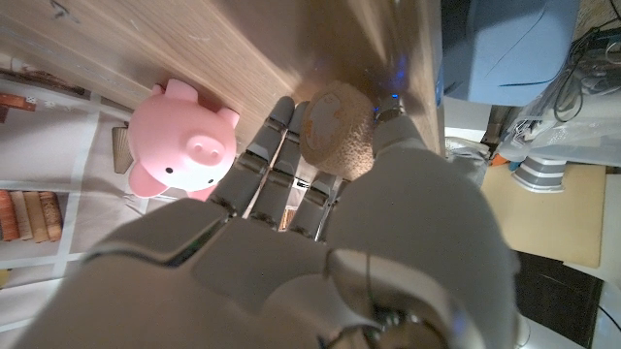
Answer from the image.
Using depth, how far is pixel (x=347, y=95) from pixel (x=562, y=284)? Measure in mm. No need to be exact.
approximately 2312 mm
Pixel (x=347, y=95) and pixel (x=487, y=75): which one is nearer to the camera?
pixel (x=347, y=95)
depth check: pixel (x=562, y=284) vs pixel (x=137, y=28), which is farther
pixel (x=562, y=284)
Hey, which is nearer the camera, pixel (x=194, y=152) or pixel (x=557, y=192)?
pixel (x=194, y=152)
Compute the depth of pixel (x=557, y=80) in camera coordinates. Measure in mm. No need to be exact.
approximately 1011 mm
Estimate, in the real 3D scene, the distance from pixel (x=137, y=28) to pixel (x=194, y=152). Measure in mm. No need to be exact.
approximately 109 mm
